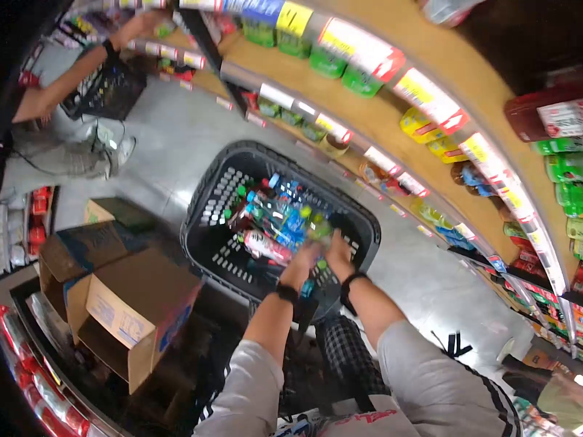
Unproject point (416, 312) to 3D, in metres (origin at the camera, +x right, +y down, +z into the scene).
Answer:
(0.717, 0.552, 1.073)

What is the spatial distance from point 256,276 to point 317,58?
2.118 feet

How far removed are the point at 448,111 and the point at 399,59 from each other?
0.291ft

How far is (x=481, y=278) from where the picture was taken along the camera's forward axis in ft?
2.95

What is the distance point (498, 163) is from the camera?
205mm

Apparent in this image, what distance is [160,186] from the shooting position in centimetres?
100.0

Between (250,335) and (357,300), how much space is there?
21.2 cm

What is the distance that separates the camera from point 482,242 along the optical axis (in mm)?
523

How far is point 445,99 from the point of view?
0.19 meters

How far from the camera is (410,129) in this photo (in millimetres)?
453

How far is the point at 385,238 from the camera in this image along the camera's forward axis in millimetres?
1002

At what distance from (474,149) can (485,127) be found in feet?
0.12

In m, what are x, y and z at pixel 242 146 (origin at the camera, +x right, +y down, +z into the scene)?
(-0.132, -0.188, 0.558)

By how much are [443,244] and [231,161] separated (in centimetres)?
101.6

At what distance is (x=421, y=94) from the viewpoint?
0.21 m

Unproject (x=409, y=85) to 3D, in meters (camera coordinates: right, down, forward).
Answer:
(0.133, -0.162, 0.205)

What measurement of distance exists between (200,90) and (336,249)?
951 millimetres

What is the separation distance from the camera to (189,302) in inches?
28.49
